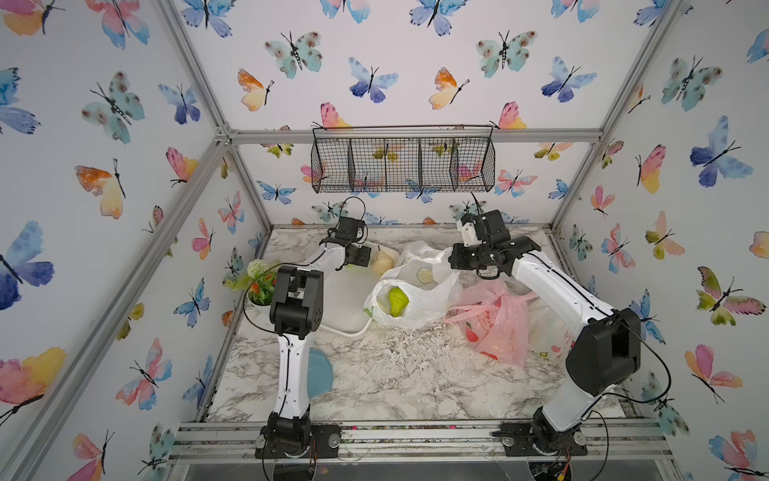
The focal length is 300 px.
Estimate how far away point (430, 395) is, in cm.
82.8
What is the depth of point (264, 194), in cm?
115.0
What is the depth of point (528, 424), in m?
0.78
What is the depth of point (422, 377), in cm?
85.7
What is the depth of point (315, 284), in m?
0.61
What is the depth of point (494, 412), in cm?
80.0
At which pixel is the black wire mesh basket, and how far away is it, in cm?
(337, 161), 100.2 cm
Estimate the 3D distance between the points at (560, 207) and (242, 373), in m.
1.25
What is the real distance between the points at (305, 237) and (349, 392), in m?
0.63
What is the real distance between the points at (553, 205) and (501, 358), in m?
0.68
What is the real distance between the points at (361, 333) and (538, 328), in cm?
50.9
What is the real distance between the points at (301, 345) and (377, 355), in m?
0.33
